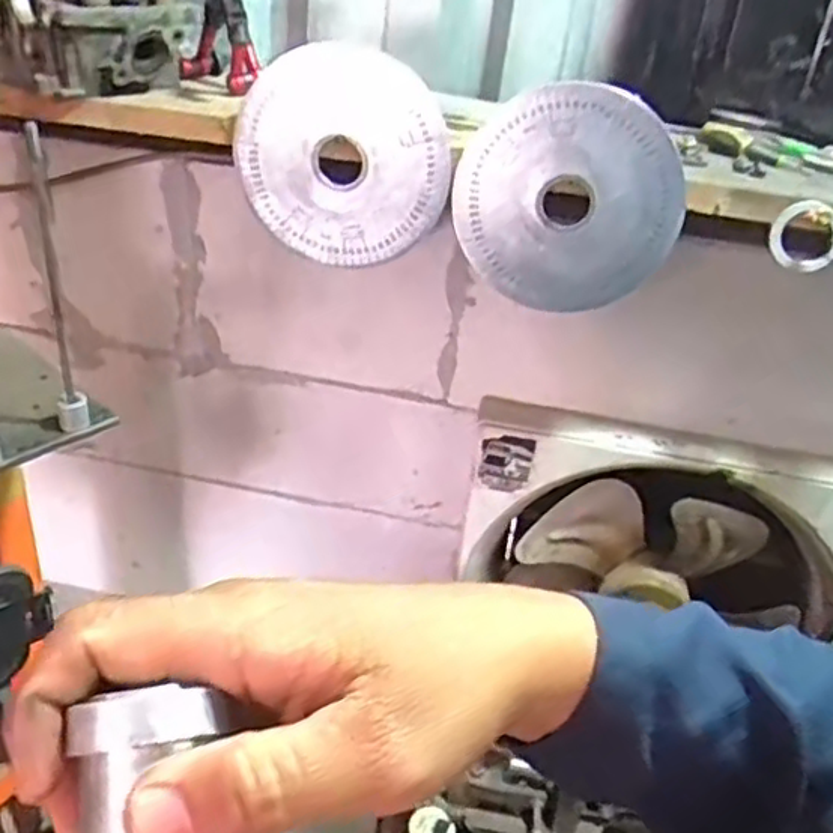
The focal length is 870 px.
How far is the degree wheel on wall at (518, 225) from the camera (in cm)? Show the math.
Edges: (452, 195), (685, 195)
Actual span ~ 17.0 cm
Span in the image = 685 - 452 = 233 px
Depth = focal length * actual span / span in the image = 870 * 17.0 / 233 = 63.5 cm
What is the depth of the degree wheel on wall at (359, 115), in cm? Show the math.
Edges: (342, 41), (342, 266)
Actual span ~ 16.9 cm
Span in the image = 266 - 41 = 225 px
Depth = focal length * actual span / span in the image = 870 * 16.9 / 225 = 65.3 cm
